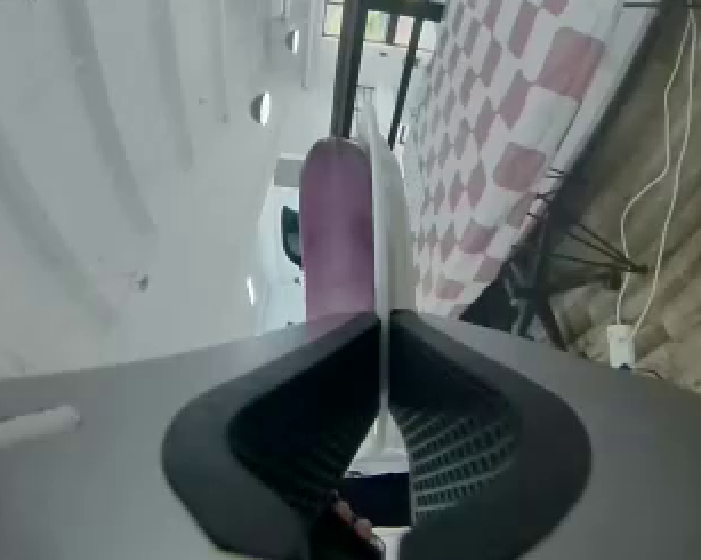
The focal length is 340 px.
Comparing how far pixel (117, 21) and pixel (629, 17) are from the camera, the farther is pixel (117, 21).
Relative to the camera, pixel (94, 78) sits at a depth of 285.6cm.
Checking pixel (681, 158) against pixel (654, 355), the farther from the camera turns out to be pixel (654, 355).
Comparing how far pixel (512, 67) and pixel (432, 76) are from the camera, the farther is pixel (432, 76).
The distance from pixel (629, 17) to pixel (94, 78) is 448.8cm.
